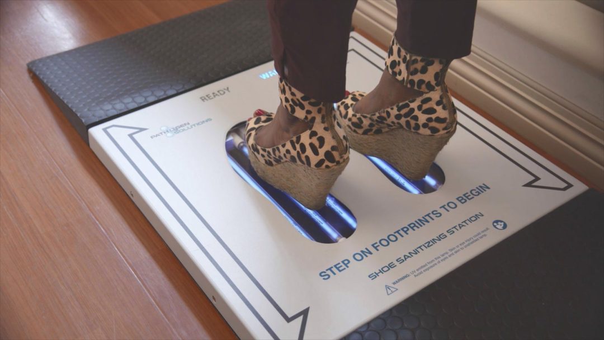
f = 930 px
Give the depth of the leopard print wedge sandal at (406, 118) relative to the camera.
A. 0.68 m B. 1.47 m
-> B
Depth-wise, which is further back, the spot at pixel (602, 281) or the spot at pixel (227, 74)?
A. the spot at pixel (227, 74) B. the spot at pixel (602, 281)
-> A
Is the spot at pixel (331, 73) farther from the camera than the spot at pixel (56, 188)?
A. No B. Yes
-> A
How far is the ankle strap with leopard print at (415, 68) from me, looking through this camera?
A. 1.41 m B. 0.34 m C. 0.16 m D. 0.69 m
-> A
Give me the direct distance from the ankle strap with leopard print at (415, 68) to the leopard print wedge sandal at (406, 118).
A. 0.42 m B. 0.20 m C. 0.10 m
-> C
